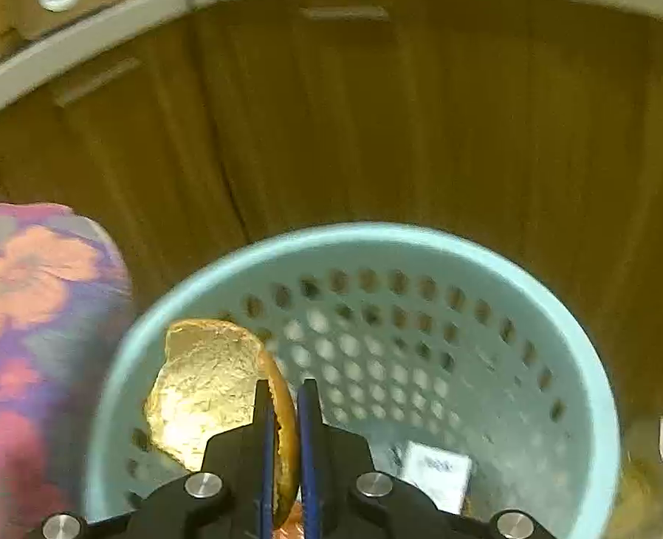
**Distance of the open basket at pixel (570, 354) from camera < 100 mm? Return a boolean.**
False

**does the camera sit more than 210 mm from the point at (190, 370)
Return a boolean.**
False

**depth from camera for the point at (102, 339)**
Around 230 mm

